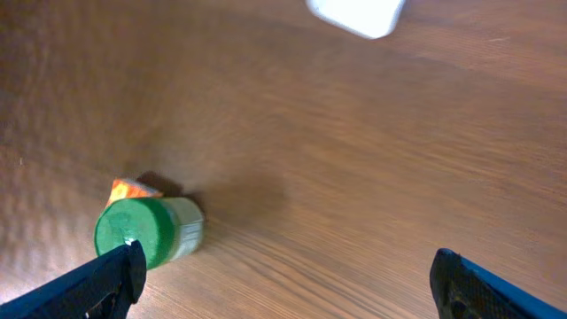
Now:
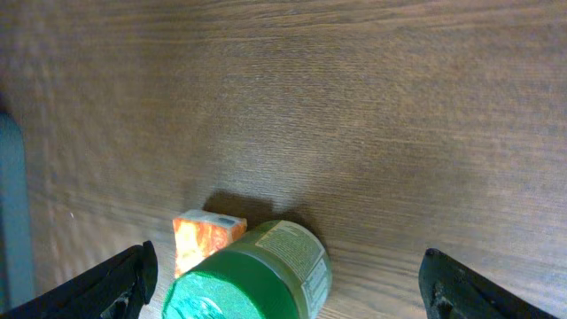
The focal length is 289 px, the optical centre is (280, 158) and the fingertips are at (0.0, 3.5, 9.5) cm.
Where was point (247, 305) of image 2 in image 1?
[150, 219]
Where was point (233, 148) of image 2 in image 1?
[169, 148]
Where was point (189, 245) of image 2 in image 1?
[119, 197]
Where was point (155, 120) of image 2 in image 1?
[122, 115]
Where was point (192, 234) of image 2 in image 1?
[124, 191]
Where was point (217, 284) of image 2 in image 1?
[136, 207]
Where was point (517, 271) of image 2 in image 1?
[295, 249]
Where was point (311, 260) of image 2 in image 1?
[192, 219]
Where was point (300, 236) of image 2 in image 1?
[191, 207]
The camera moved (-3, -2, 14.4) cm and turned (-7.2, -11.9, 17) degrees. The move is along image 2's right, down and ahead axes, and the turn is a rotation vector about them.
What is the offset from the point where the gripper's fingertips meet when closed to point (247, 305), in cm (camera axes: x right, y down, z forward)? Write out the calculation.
Same point in image 1: (150, 219)
Lens distortion: small
Without the rotation = (150, 219) rotated by (7.2, 11.9, -17) degrees = (234, 204)
Parallax in y = 204 − 305 = -101 px
Pixels from centre = 204 − 158 = 46 px
Depth = (focal length × move down − pixels from centre × move ahead) / parallax = (289 × (-2) − 46 × 14.4) / (-101) = (-578 − 662.4) / (-101) = -1240.4 / (-101) = 12.3 cm
Right of the camera = (x − centre x) × depth / focal length = (247 − 280) × 12.3 / 289 = -1.4 cm
Down from the camera = (y − centre y) × depth / focal length = (305 − 158) × 12.3 / 289 = 6.3 cm
From the fingertips = (right, down, depth) − fingertips = (-1.4, 6.3, 12.3) − (0.0, 3.5, 9.5) = (-1.4, 2.8, 2.8) cm
Between the fingers? no
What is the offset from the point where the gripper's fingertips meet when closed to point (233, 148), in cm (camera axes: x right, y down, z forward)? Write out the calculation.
Same point in image 1: (169, 148)
Lens distortion: small
Without the rotation = (169, 148) rotated by (7.2, 11.9, -17) degrees = (229, 136)
Parallax in y = 136 − 148 = -12 px
Pixels from centre = 136 − 158 = -22 px
Depth = (focal length × move down − pixels from centre × move ahead) / parallax = (289 × (-2) − (-22) × 14.4) / (-12) = (-578 − (-316.8)) / (-12) = -261.2 / (-12) = 21.8 cm
Right of the camera = (x − centre x) × depth / focal length = (233 − 280) × 21.8 / 289 = -3.5 cm
Down from the camera = (y − centre y) × depth / focal length = (148 − 158) × 21.8 / 289 = -0.8 cm
From the fingertips = (right, down, depth) − fingertips = (-3.5, -0.8, 21.8) − (0.0, 3.5, 9.5) = (-3.5, -4.3, 12.3) cm
Between the fingers? no
